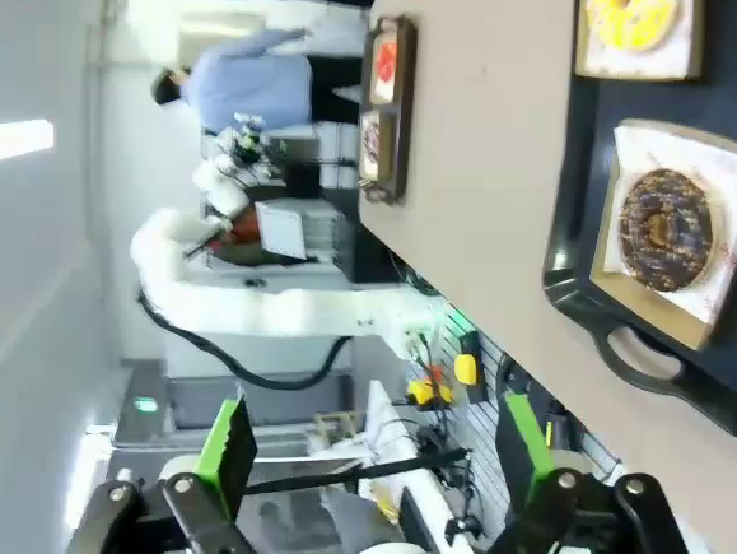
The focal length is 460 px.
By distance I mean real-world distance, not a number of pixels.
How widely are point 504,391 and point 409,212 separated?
0.388 meters

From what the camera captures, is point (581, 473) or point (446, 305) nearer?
point (581, 473)

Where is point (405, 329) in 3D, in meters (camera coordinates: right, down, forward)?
(0.089, 0.126, 1.104)

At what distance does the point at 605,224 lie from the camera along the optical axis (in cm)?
36.7

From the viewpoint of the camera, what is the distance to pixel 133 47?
11.376 feet

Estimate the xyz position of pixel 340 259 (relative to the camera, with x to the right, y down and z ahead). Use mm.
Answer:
(-127, -81, 2083)

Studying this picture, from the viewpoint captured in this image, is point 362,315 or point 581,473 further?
point 362,315

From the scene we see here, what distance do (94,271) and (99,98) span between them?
1.574 meters

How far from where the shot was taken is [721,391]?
0.265 meters

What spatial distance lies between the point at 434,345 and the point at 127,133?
3.764m

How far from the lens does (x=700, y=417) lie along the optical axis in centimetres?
28.8

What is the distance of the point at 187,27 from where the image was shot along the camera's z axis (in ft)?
11.725

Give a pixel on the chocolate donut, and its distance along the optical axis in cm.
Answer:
(665, 228), 29.2 cm

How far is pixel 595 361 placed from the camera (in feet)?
1.370

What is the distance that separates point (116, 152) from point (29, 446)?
2678 mm

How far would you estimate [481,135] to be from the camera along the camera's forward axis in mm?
614

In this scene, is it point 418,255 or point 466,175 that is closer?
point 466,175

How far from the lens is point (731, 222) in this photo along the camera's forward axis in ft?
0.831
